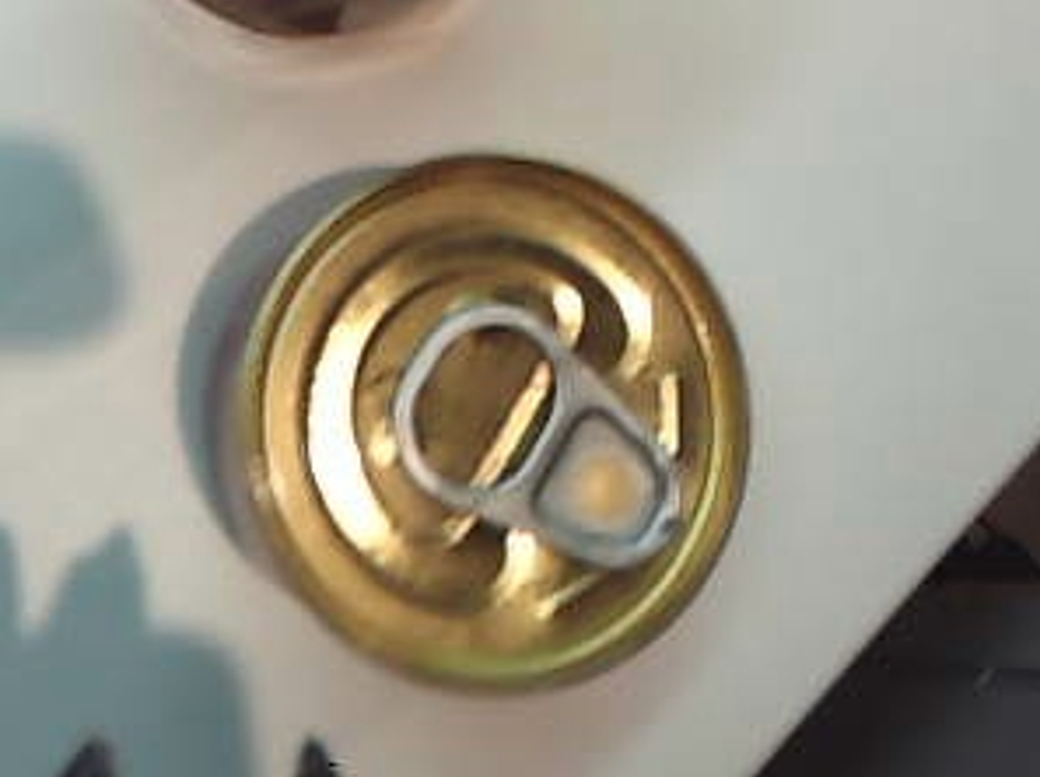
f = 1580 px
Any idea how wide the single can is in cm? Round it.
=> 5
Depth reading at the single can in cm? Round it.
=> 16
